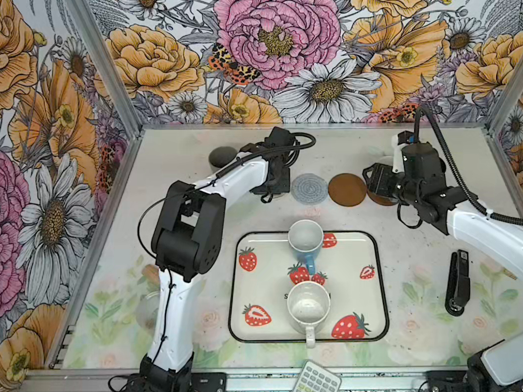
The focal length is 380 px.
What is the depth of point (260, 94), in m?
1.194
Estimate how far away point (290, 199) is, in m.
1.061
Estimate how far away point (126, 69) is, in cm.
111.8
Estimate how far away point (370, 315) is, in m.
0.845
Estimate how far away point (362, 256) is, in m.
0.938
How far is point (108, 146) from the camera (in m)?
1.129
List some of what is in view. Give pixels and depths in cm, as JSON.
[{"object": "blue white mug", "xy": [306, 236], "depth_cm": 92.8}, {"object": "black handle tool", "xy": [458, 293], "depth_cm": 83.5}]
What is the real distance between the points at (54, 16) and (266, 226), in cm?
71.8
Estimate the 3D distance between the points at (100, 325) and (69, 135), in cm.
45.9
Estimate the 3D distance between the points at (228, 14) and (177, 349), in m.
0.788
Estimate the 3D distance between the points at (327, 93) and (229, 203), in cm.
65.3
